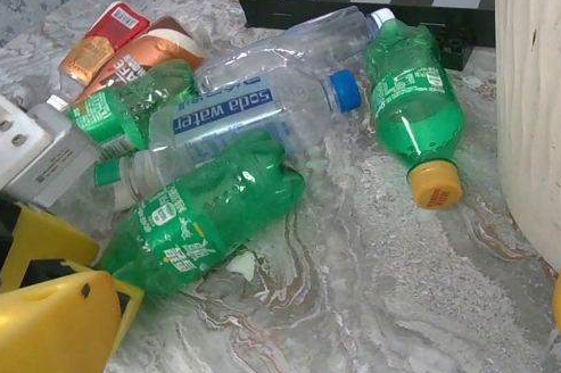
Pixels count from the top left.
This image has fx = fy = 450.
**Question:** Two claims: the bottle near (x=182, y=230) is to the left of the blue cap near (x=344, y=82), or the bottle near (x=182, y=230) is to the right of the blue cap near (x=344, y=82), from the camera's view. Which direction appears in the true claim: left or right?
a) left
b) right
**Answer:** a

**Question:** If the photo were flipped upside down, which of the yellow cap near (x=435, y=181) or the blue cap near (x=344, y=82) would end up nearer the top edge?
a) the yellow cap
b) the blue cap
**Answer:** a

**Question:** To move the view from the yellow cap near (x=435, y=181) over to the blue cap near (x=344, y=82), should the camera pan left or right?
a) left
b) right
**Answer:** a

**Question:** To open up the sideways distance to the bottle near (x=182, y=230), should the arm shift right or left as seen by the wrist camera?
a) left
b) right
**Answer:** b

